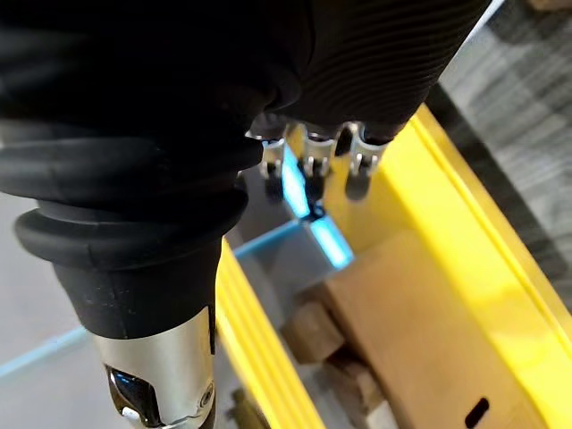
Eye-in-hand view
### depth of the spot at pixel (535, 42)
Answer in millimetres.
493

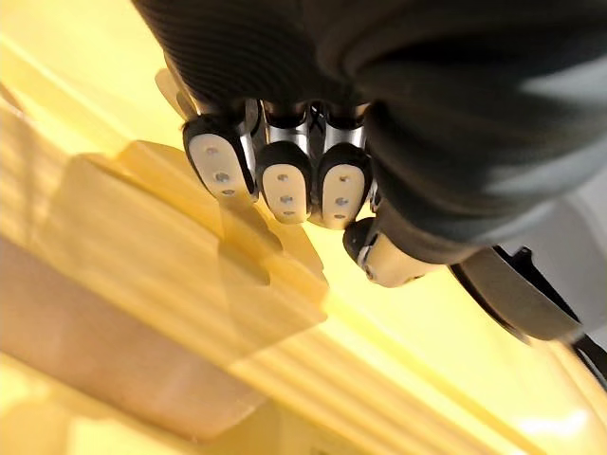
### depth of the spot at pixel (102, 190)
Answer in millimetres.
90

